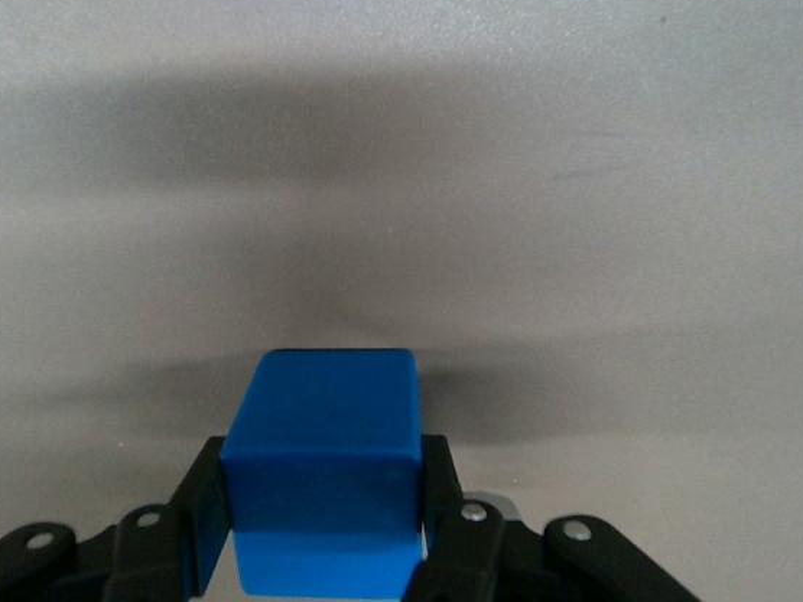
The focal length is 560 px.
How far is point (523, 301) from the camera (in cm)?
16.5
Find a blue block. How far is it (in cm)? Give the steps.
Pixel: (322, 443)
Edges: (224, 474), (419, 474)
Apparent size = 419 − 224 = 195 px
Actual size ≈ 4.7 cm
Distance = focal length × actual size / apparent size = 560 × 4.7 / 195 = 13.5 cm
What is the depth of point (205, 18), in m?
0.144
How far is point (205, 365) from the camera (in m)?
0.181
